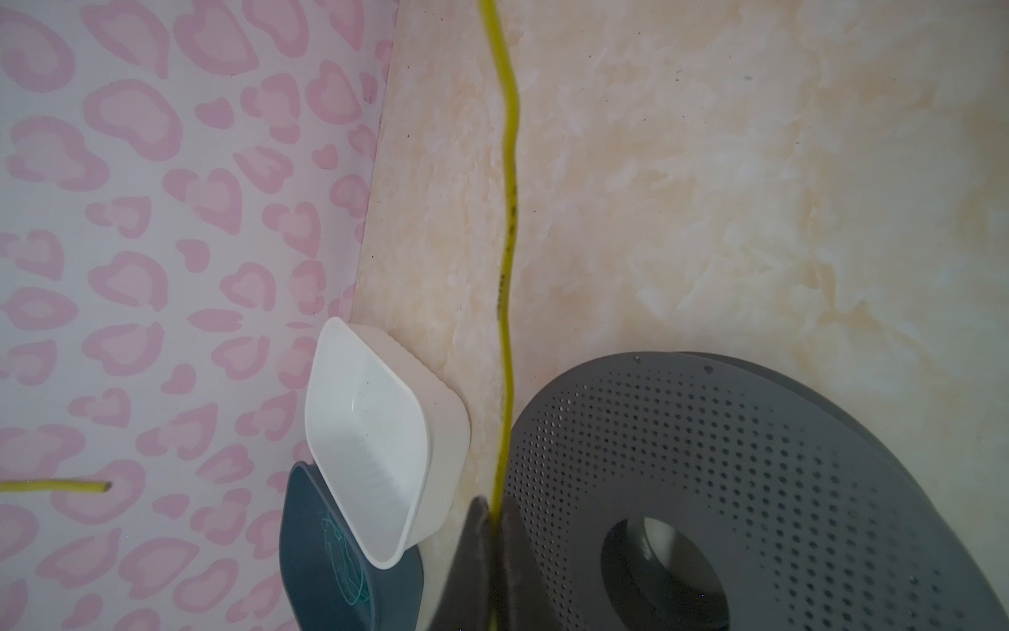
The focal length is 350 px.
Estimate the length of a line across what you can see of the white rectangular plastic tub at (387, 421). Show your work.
True span: about 24.8 cm
Edges: (330, 319), (438, 528)
Span in pixels = sqrt((438 - 330)^2 + (528 - 319)^2) = 235 px
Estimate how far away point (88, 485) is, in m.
0.397
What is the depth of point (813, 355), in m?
0.177
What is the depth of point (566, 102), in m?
0.289
